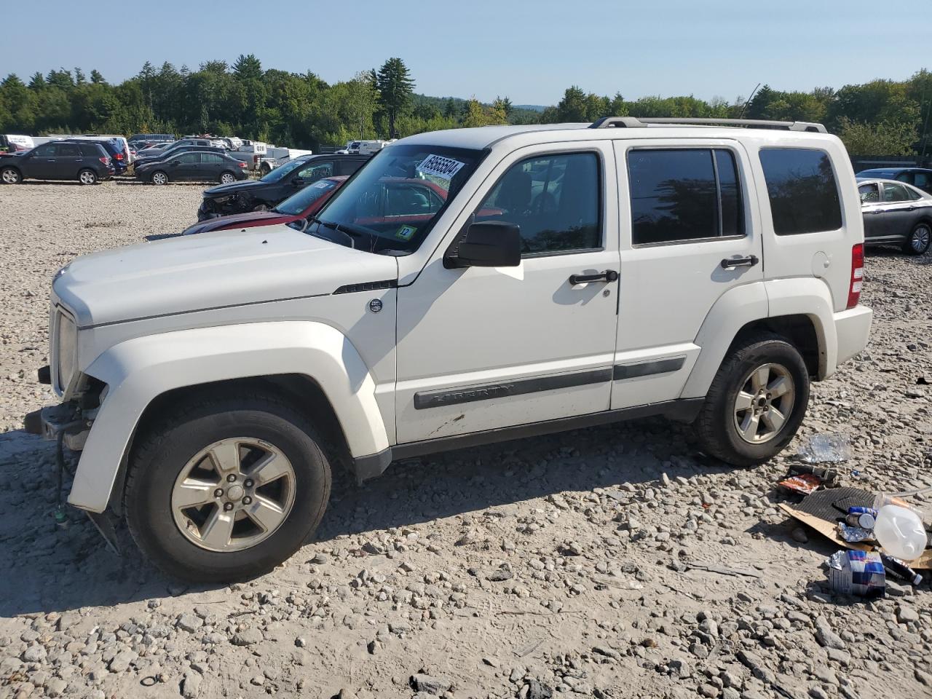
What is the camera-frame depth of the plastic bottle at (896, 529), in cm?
407.4
